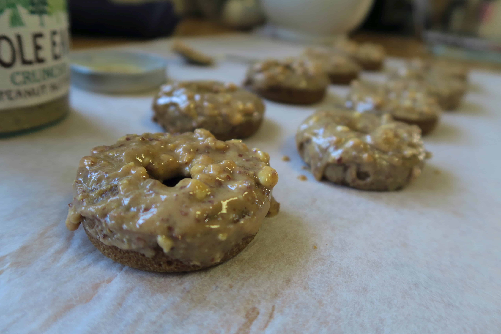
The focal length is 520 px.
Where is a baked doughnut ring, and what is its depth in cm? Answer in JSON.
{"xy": [170, 207], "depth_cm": 17.9}
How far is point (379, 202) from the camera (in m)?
0.245
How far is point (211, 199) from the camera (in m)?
0.184
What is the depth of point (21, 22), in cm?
24.0
